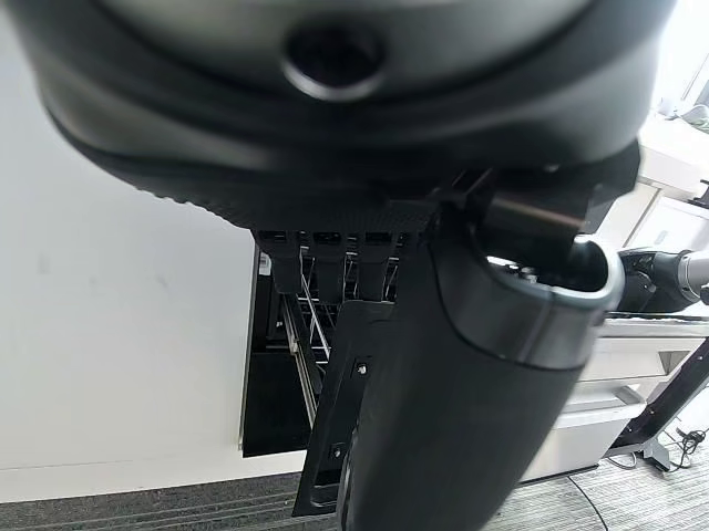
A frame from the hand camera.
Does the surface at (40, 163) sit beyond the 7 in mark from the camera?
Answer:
Yes.
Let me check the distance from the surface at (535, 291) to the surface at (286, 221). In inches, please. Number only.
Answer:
2.2
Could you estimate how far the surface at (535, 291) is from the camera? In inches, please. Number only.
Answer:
2.2
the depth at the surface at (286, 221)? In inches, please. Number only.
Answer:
3.1
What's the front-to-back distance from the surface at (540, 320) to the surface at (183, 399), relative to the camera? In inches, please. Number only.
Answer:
20.7
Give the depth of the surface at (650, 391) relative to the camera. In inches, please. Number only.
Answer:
19.4
